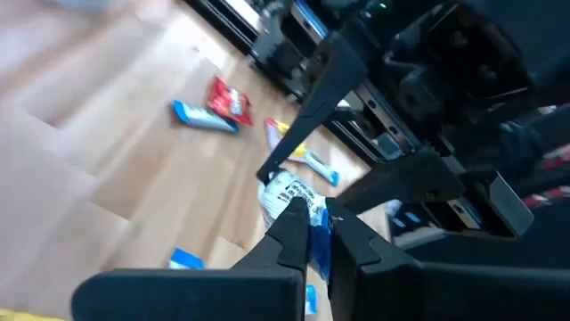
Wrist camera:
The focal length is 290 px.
Does a 10 centimetres opening suffice to grasp the red candy packet at (228, 102) across its width? -> yep
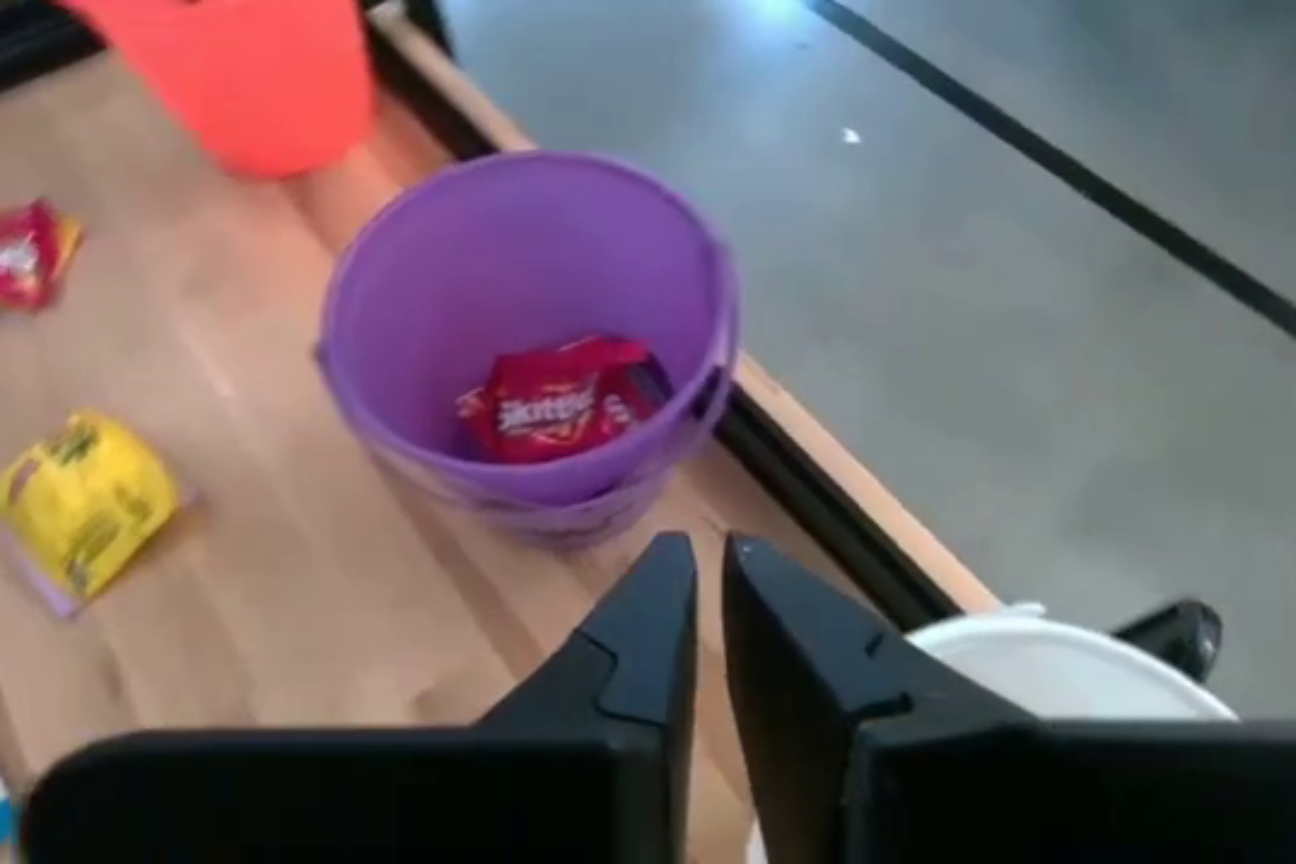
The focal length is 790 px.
Does a 2.9 centimetres opening suffice to grasp the yellow packet at (88, 491) across its width? -> nope
